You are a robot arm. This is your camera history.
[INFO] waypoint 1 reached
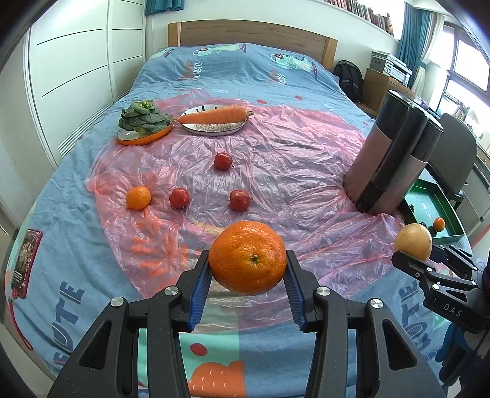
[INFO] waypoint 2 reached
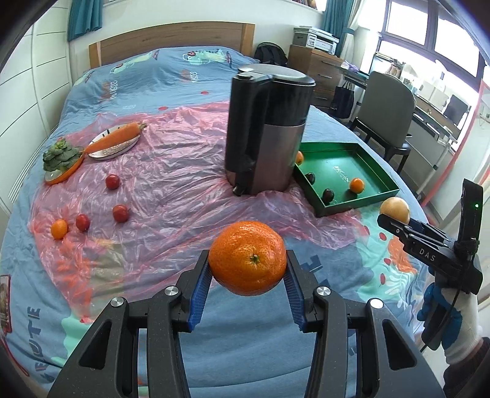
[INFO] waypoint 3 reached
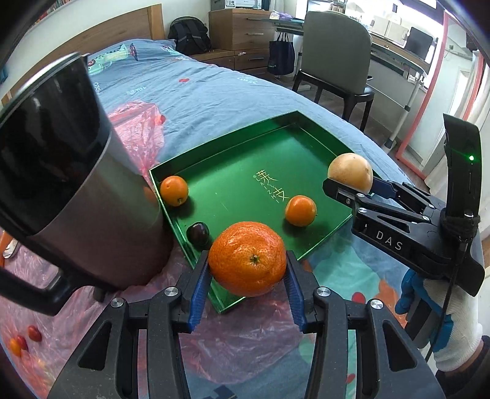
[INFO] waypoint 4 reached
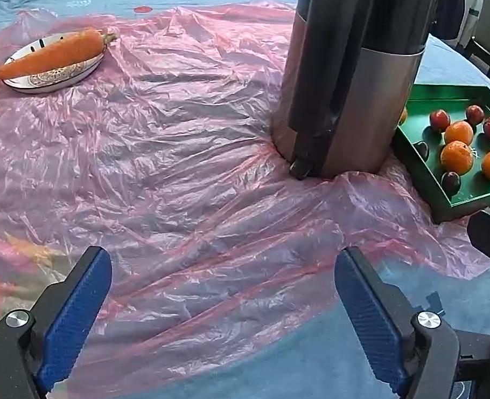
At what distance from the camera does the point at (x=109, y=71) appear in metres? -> 0.437 metres
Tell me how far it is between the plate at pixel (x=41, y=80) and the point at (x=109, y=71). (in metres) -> 0.115 metres
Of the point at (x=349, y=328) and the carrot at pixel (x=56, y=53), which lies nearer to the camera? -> the point at (x=349, y=328)
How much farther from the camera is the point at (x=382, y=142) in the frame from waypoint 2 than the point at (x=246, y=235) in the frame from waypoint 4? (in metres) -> 0.682 metres
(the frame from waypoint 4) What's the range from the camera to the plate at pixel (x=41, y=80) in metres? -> 0.416 metres
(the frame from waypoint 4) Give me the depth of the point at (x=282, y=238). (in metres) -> 0.289 metres
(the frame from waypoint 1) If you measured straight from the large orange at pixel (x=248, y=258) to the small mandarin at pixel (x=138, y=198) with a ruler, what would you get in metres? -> 0.254 metres
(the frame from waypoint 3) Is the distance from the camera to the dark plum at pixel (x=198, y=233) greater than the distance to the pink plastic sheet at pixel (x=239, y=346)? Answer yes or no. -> yes
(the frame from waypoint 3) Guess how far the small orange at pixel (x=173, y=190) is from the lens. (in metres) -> 0.228 metres
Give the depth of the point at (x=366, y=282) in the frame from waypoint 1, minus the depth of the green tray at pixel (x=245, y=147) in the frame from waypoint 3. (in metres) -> -0.088 metres
